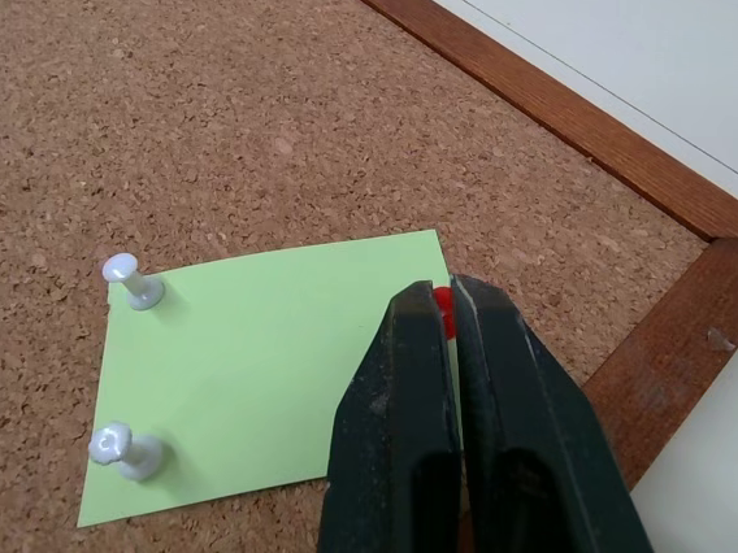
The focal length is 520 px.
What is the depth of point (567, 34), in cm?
19.8
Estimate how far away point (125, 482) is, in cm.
9.2
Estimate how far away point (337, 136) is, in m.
0.14
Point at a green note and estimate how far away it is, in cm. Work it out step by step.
Pixel: (237, 370)
Edge pixels: (234, 258), (280, 484)
Size in pixels = √((280 - 234)² + (484 - 258)²) = 231 px
True size ≈ 5.0 cm
Distance from the camera = focal length · true size / size in pixels = 520 · 5.0 / 231 = 11.3 cm
